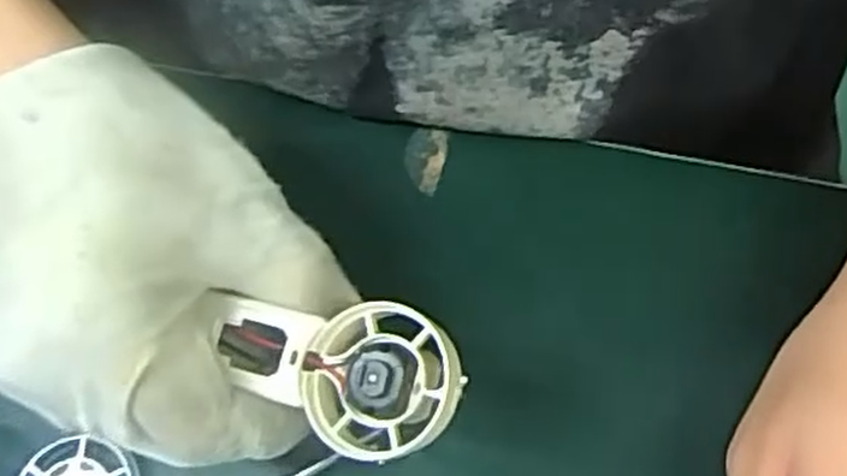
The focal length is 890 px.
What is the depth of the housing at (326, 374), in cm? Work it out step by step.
Edges: (228, 372), (467, 382)
Actual size: about 6.3 cm
Size in the image = sqrt((467 - 228)^2 + (382 - 372)^2) = 239 px
Depth = focal length * actual size / size in the image = 890 * 6.3 / 239 = 23.5 cm
